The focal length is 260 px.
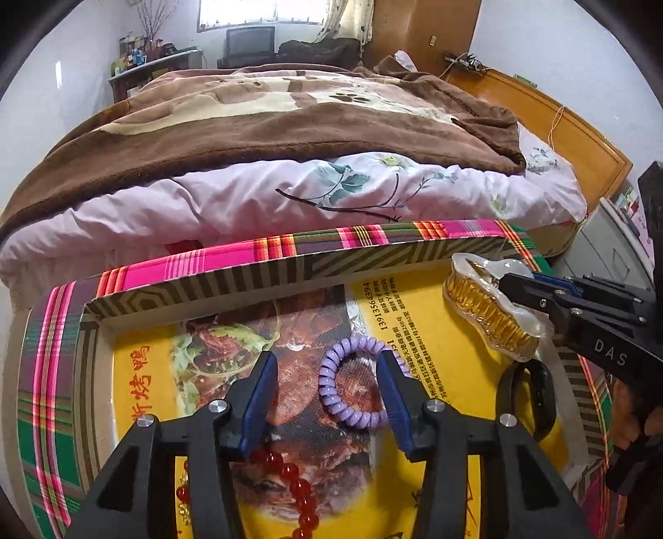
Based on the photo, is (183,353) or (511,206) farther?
(511,206)

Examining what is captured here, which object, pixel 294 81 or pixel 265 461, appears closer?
pixel 265 461

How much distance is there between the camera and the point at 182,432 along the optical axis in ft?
0.214

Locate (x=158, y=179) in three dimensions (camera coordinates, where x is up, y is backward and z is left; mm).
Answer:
(172, -303, 264)

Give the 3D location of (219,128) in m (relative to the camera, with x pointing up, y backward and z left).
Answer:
(0.327, -0.406, 0.222)

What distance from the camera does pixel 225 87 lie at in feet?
1.789

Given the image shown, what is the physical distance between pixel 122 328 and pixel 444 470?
18.4cm

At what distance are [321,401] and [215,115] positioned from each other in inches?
25.21

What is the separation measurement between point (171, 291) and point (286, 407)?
9.1 cm

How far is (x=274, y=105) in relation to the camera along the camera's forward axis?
20.58 inches

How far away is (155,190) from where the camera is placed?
293 mm

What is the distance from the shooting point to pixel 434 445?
6.1 centimetres

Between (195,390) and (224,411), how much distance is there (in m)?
0.063

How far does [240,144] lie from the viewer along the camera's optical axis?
1.186ft

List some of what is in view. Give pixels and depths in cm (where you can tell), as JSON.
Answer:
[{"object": "purple coil bracelet", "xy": [352, 381]}, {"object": "box", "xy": [216, 286], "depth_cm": 13.5}]

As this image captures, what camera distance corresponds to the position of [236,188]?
0.314m

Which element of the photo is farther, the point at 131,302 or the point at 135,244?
the point at 135,244

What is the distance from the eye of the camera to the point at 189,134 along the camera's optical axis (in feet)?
1.257
